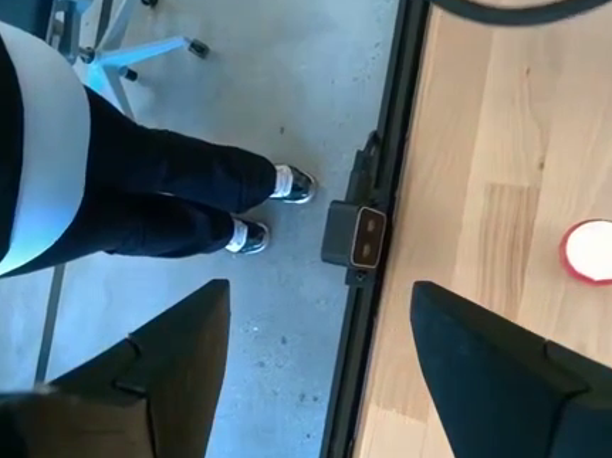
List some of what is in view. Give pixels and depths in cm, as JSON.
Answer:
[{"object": "red bottle", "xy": [599, 251], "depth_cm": 21.7}]

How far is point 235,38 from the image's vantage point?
1.54 m

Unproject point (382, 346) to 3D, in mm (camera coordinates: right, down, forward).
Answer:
(59, 92, 366)

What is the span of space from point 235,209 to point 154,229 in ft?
0.67

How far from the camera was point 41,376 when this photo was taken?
74.64 inches

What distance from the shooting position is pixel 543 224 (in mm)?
319

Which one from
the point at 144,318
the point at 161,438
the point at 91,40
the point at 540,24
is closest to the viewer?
the point at 161,438

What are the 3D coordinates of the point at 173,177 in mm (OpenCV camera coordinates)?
(-266, -103, 914)

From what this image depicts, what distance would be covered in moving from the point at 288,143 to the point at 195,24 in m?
0.64

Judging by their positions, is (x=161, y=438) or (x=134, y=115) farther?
(x=134, y=115)

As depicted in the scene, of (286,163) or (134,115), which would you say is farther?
(134,115)

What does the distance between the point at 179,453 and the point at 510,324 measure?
2.35 inches

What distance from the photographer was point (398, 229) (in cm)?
36.9

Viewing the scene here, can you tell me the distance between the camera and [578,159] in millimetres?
312

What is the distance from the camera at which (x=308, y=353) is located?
1.31m

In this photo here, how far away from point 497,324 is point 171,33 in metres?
1.86

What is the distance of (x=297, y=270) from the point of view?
1.35 meters

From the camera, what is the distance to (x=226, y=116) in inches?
60.28
